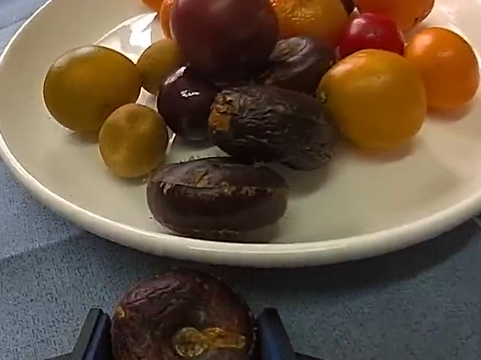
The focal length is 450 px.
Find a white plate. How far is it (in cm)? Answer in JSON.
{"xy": [360, 207], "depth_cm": 14.9}
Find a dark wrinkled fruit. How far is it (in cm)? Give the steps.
Position in the image: (184, 333)
Edge pixels: (112, 347), (254, 347)
Span in pixels = 254 - 112 = 142 px
Real span ≈ 3.6 cm
Depth = focal length * real span / span in pixels = 450 * 3.6 / 142 = 11.4 cm
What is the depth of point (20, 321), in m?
0.151
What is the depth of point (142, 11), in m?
0.253
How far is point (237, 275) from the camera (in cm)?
14.9
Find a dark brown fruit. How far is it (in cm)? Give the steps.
Position in the image: (217, 197)
Edge pixels: (147, 198), (287, 198)
Span in pixels = 287 - 147 = 140 px
Real span ≈ 4.0 cm
Depth = focal length * real span / span in pixels = 450 * 4.0 / 140 = 12.9 cm
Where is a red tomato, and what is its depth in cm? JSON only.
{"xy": [368, 31], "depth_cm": 17.2}
